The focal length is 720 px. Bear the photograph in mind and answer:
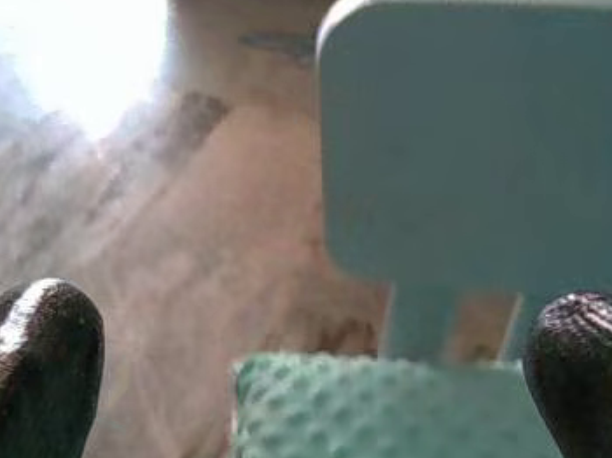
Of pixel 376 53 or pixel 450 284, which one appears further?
pixel 450 284

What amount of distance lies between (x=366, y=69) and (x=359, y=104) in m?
0.02

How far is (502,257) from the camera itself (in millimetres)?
493

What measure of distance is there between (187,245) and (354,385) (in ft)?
2.51

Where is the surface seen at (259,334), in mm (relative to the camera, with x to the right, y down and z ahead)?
(-70, 160, 1063)

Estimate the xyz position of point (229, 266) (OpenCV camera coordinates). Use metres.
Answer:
(-0.125, 0.062, 1.161)

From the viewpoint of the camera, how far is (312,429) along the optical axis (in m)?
0.44

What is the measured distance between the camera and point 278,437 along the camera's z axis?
1.440ft

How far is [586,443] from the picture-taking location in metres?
0.09

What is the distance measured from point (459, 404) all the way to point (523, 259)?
0.374 feet

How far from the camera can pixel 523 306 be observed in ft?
1.73

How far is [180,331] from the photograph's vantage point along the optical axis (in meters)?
1.06

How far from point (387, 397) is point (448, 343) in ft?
0.34

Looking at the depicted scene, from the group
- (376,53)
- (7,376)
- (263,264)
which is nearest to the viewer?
(7,376)

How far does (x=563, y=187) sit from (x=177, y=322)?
0.72 meters

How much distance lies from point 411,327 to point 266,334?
0.56 metres

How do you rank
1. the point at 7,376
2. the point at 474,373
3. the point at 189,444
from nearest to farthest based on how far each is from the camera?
the point at 7,376, the point at 474,373, the point at 189,444

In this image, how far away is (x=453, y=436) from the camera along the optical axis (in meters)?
0.43

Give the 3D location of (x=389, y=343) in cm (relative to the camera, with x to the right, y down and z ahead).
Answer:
(6.4, 8.8, 54.1)

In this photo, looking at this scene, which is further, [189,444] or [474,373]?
[189,444]

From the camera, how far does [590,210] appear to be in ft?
1.55

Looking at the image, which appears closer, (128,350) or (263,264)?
(128,350)

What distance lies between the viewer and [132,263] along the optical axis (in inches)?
45.31
